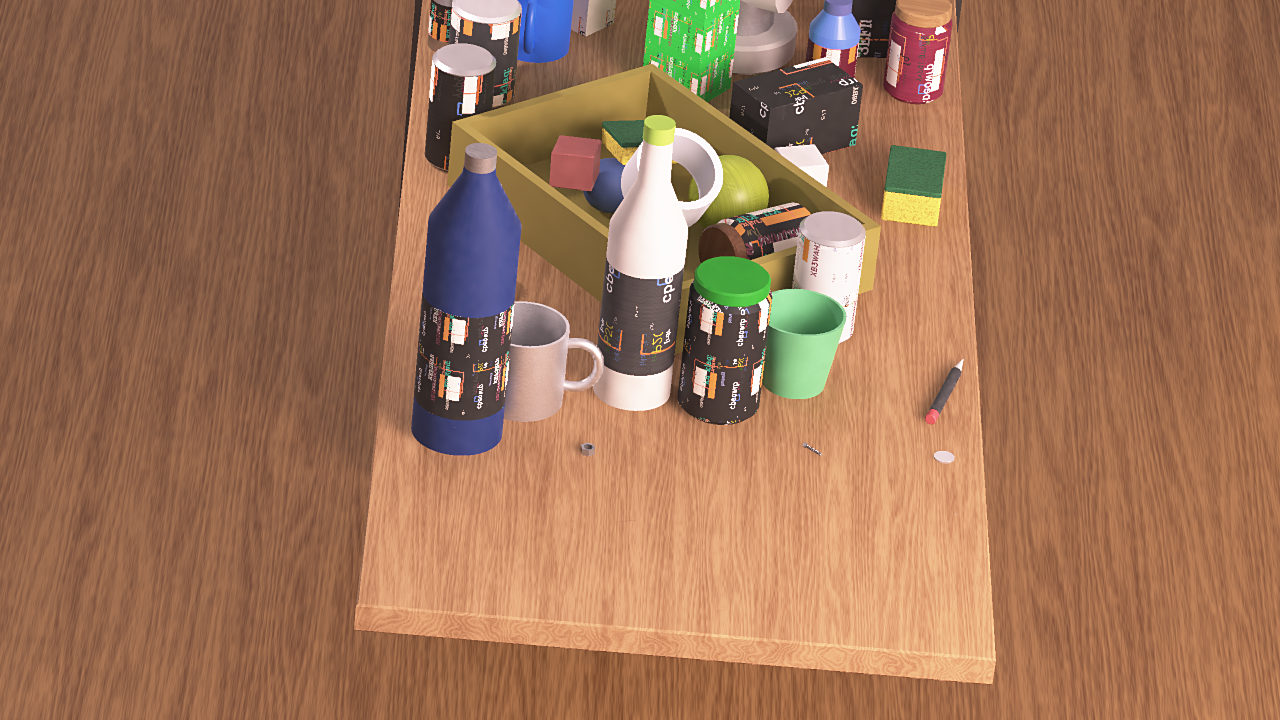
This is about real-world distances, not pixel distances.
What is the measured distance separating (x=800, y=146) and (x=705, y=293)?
49.8cm

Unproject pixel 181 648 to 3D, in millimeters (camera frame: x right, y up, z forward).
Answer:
(-516, -325, 6329)

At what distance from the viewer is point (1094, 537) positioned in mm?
6695

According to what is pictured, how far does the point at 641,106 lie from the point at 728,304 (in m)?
0.577

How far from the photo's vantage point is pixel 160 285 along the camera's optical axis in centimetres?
698.9

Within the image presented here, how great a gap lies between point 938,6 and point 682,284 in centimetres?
62.7

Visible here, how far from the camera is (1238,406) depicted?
6978 millimetres

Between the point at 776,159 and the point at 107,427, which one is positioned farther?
the point at 107,427

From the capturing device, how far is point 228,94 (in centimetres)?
741.4

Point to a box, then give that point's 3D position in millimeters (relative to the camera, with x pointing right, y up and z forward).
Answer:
[800,106], at (168, 265, 5881)

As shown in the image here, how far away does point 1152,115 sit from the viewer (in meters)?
7.595

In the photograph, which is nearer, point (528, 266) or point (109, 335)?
point (528, 266)

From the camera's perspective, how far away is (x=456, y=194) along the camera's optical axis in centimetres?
525.9

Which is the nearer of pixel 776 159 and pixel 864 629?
pixel 864 629

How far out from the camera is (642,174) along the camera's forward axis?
5.366 meters

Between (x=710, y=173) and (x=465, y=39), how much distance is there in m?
0.369

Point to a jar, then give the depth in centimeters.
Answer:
(725, 340), 540.7 centimeters

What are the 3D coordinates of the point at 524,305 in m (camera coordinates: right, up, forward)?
(-0.112, 0.053, 5.464)

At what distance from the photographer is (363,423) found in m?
6.762
